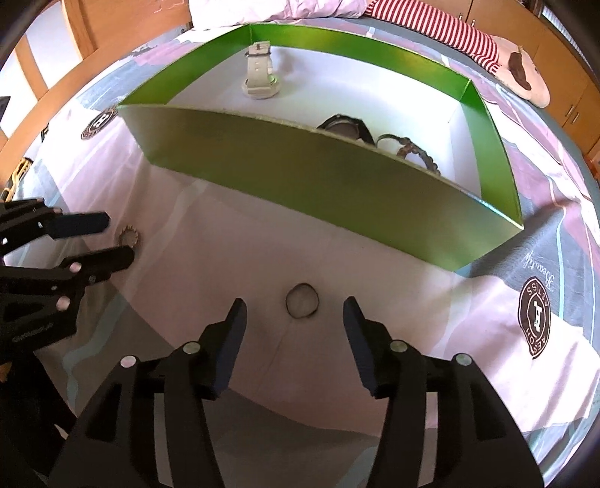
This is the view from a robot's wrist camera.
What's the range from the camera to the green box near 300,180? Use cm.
roughly 12.3 cm
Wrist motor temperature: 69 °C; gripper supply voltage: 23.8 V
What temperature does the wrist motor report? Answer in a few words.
69 °C
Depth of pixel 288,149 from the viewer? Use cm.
roughly 10.5 cm
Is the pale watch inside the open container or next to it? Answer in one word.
Inside
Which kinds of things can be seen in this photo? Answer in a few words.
Box, watches, rings, bedsheet, grippers, wooden furniture
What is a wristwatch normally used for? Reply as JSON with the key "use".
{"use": "telling the time"}
